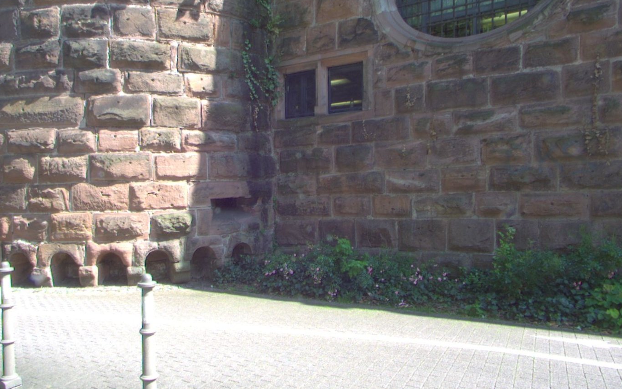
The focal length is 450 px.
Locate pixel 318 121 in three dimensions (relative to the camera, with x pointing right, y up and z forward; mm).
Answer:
(109, 1198, 7749)

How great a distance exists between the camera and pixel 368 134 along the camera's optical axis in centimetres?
736

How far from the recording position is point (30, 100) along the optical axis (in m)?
6.43

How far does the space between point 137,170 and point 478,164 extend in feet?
16.5

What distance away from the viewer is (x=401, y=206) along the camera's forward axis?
7.16 m

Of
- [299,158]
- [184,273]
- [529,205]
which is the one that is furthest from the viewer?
[299,158]

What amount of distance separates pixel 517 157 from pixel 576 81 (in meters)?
1.12

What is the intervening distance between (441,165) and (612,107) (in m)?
2.10

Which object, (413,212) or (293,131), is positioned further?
(293,131)

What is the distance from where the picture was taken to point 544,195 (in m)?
6.41

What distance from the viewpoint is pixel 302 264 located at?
6946mm

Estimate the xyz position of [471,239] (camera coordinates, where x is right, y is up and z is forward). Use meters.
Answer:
(2.29, -0.63, 6.70)

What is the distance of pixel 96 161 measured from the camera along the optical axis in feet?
21.0

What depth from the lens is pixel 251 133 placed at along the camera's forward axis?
301 inches

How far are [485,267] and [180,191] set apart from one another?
4.63 metres

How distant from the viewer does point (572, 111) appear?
6229mm

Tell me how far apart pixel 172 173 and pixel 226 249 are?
4.95 feet

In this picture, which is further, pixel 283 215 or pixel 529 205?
pixel 283 215

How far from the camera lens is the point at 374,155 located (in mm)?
7343

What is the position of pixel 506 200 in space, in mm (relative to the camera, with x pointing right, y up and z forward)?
(2693, -93, 6529)

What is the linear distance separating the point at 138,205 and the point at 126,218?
26cm

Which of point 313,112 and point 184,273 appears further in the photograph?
point 313,112

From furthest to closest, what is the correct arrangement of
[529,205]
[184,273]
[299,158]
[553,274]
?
[299,158]
[184,273]
[529,205]
[553,274]
